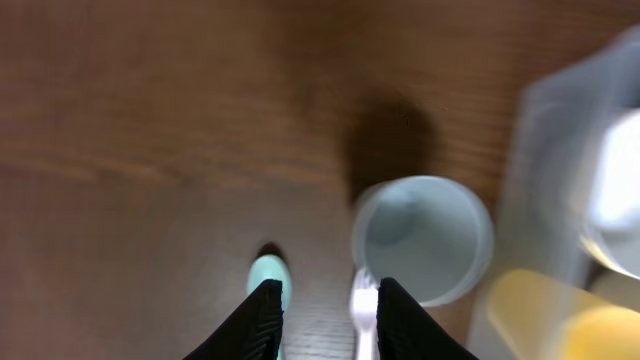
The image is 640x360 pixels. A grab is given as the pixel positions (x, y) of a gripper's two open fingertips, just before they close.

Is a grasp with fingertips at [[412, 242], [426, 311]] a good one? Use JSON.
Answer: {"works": true}

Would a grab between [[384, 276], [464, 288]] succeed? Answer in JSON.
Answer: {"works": true}

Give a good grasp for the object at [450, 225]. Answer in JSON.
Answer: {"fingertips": [[415, 221], [492, 246]]}

